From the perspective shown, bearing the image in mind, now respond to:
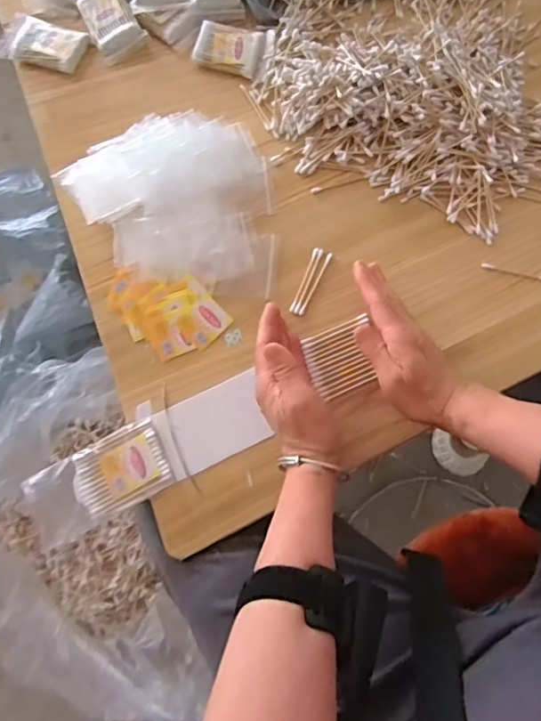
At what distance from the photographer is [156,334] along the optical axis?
51.5 cm

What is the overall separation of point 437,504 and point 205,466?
0.54m

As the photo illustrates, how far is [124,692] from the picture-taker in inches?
34.45

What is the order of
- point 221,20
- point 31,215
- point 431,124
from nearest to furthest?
point 431,124
point 221,20
point 31,215

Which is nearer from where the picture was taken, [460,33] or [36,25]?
[460,33]

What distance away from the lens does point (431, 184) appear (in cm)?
48.9

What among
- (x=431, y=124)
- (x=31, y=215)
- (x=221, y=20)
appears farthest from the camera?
(x=31, y=215)

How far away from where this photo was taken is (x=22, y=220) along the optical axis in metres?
0.93

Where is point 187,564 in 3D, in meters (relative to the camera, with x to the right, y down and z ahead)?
(-0.062, 0.163, 0.511)

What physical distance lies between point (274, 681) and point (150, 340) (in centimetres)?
28.9

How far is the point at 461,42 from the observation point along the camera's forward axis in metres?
0.49

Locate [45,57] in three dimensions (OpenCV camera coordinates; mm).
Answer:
(-250, -344, 569)

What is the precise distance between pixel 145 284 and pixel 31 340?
1.611 ft

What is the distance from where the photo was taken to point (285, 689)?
0.34 metres

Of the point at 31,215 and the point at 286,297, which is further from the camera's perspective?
the point at 31,215

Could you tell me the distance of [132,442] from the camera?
0.51 metres

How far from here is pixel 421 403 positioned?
0.41 metres

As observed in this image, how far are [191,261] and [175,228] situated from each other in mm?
36

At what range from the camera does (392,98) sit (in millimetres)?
476

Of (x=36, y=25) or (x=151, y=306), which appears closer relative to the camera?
(x=151, y=306)

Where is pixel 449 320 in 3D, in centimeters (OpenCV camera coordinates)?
(18.2, -4.2, 49.9)

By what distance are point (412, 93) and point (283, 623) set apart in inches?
18.40

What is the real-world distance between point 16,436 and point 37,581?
0.26 metres
